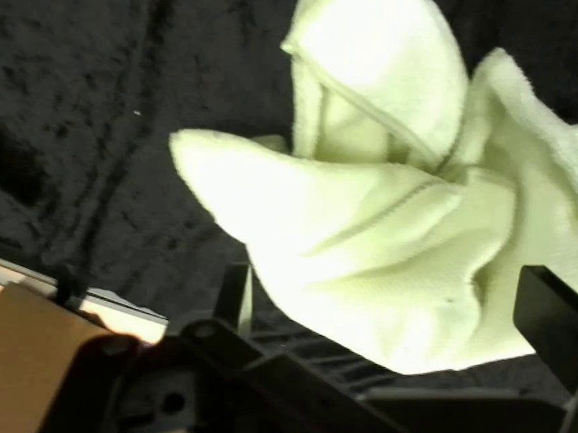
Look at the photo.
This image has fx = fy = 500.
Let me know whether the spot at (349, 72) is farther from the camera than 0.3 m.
No

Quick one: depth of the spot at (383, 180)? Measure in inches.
8.4 in

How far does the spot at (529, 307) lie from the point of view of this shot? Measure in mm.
152 mm

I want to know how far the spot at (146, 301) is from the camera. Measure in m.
0.319 m

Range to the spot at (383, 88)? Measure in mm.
215 mm

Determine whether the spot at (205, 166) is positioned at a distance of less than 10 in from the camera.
Yes

